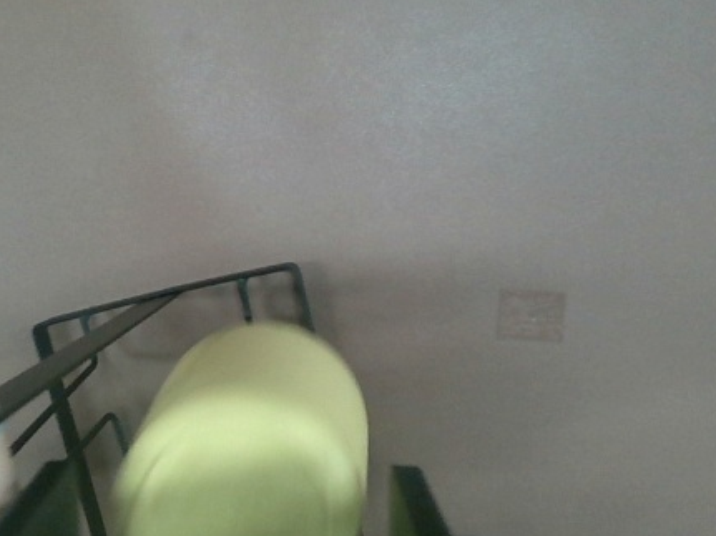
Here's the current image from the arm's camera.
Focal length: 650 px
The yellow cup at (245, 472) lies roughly 0.015 m from the fingertips.
